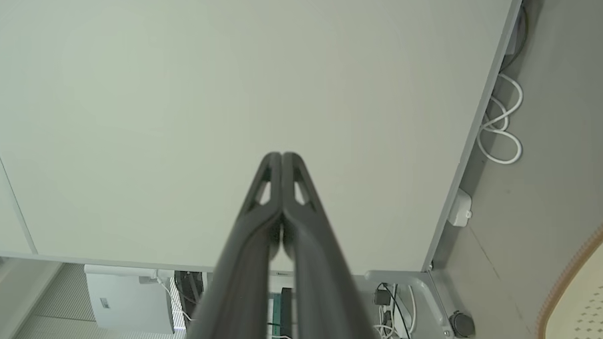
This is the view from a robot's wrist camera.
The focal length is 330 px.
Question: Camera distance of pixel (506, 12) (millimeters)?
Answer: 637

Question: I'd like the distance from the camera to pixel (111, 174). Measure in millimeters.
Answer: 805

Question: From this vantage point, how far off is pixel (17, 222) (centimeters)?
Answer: 88.3

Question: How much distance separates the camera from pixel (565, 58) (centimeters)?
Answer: 59.8

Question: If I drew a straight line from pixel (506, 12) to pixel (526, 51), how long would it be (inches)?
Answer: 4.3

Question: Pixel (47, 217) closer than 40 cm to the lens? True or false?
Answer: false

